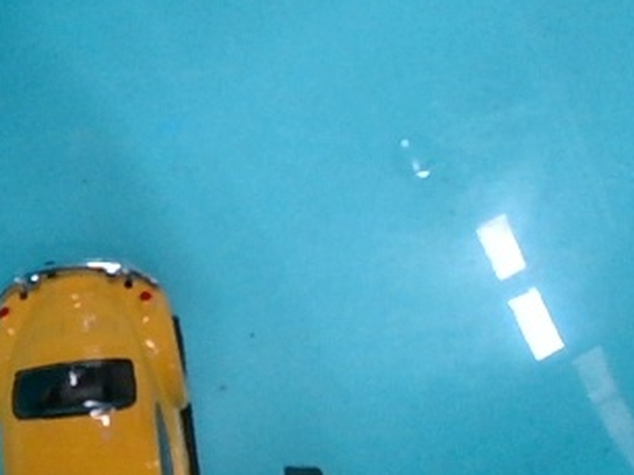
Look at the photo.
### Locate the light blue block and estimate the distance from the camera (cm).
I don't see any light blue block in this image.

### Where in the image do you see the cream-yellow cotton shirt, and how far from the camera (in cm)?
I don't see the cream-yellow cotton shirt anywhere in the frame.

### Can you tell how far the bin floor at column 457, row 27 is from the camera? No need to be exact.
It's about 19 cm away.

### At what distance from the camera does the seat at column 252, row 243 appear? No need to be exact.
I'd need a view that shows the seat, and this one doesn't.

